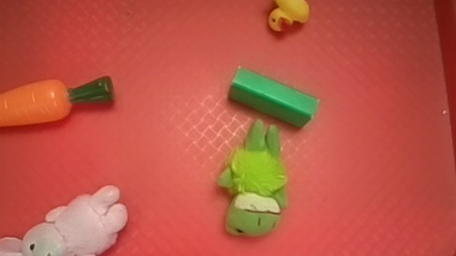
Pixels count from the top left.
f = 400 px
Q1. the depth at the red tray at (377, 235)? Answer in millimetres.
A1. Approx. 287 mm.

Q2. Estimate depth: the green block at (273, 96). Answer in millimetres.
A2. Approx. 277 mm.

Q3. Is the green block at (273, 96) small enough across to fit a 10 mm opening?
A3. No.

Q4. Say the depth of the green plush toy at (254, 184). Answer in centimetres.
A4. Approx. 26.0 cm.

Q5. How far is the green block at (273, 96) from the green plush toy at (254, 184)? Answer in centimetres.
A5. Approx. 6.6 cm.

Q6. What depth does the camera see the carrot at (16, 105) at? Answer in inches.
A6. Approx. 10.8 in.

